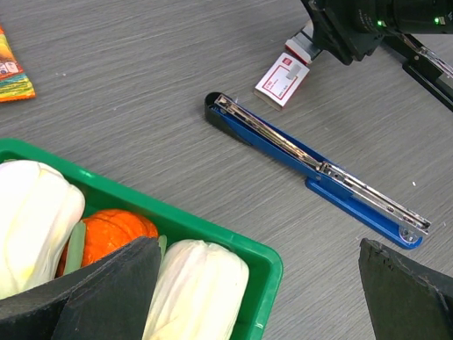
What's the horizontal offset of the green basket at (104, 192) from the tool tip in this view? 12.1cm left
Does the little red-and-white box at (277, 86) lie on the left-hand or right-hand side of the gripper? Right
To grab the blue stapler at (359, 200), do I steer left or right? Right
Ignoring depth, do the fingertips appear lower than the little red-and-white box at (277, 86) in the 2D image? Yes
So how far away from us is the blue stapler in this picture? 37.8cm
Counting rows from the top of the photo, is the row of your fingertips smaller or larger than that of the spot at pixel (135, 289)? Smaller
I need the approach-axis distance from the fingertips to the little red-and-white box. 27.8cm
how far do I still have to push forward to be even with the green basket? 9.6cm
